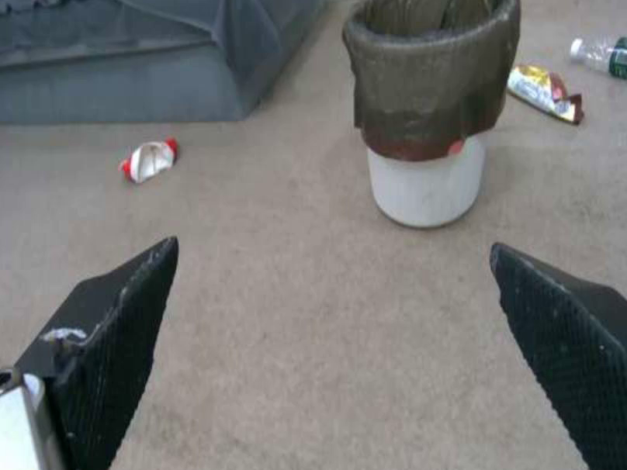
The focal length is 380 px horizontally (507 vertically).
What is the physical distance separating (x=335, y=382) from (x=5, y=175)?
4.063 ft

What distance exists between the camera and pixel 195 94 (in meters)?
1.10

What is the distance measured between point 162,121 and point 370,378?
0.96 m

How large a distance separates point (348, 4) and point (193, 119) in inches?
31.08

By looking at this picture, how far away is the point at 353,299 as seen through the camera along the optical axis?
61.5 cm

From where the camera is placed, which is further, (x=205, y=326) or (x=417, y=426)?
(x=205, y=326)

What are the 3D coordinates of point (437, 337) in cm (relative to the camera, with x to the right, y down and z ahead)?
(17.4, 10.9, 54.6)

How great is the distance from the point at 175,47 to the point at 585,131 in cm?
97.3

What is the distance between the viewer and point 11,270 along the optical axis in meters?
0.84

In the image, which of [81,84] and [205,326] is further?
[81,84]

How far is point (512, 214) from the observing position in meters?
0.68

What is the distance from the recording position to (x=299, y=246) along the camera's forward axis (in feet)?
2.35

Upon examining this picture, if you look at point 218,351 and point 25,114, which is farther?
point 25,114

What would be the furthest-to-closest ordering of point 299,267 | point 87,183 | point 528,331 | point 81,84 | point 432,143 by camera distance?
point 81,84 → point 87,183 → point 299,267 → point 432,143 → point 528,331

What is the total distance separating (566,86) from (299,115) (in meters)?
0.63

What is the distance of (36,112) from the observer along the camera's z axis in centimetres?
135.8

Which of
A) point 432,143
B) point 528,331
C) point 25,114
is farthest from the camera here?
point 25,114

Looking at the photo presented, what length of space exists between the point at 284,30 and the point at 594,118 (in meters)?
0.81

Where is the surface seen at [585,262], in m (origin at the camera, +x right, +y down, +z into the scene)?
(0.404, 0.031, 0.590)

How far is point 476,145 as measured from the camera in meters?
0.62

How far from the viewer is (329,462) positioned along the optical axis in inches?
18.09

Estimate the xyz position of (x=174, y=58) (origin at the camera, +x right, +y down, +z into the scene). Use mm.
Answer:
(-388, -368, 1057)

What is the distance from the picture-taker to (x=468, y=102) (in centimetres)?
55.3
